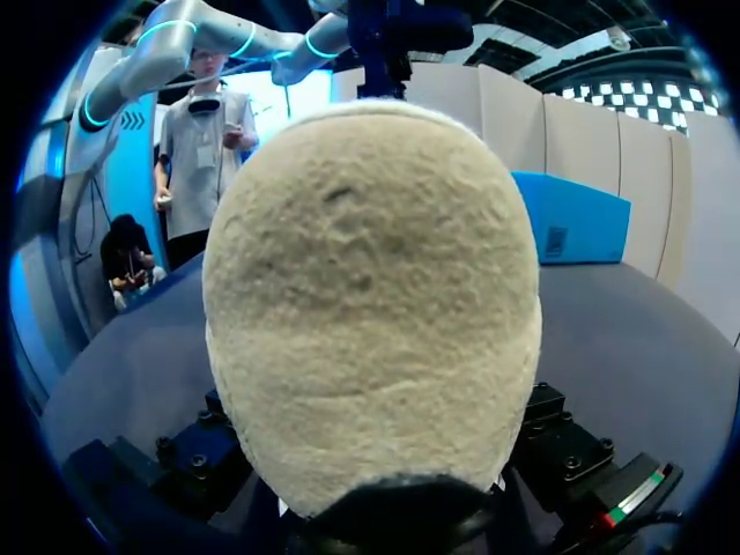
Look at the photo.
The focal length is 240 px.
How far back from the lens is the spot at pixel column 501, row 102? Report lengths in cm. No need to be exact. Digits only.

133

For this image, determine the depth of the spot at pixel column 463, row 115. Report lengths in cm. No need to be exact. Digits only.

141

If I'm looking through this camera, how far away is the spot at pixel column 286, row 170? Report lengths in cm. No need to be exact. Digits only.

4

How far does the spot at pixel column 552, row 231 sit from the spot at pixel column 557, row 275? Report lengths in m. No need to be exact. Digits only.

0.07

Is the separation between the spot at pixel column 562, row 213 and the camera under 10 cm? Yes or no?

no

